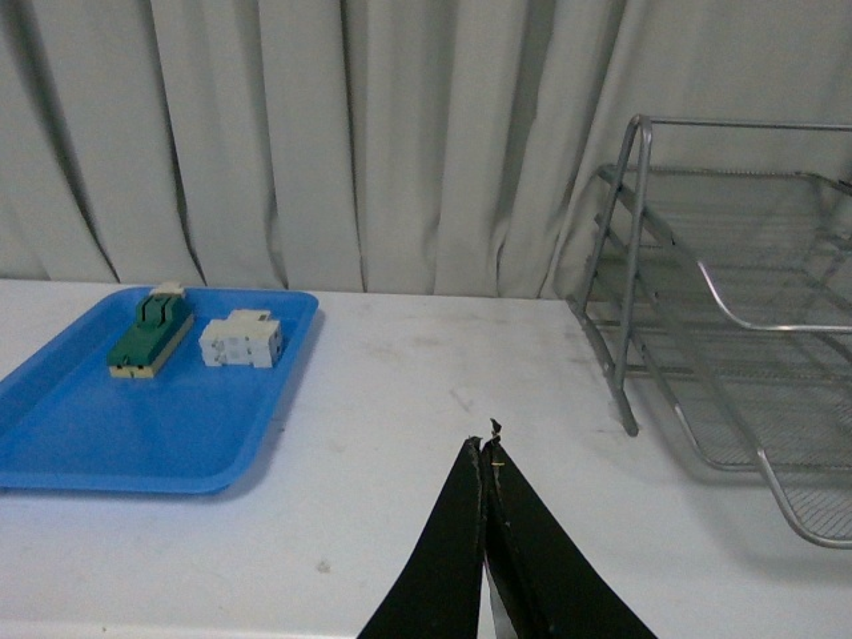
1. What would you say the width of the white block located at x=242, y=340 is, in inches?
3.2 in
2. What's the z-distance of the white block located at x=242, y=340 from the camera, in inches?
21.9 in
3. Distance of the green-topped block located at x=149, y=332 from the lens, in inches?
22.5 in
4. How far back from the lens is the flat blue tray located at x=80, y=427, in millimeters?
488 mm
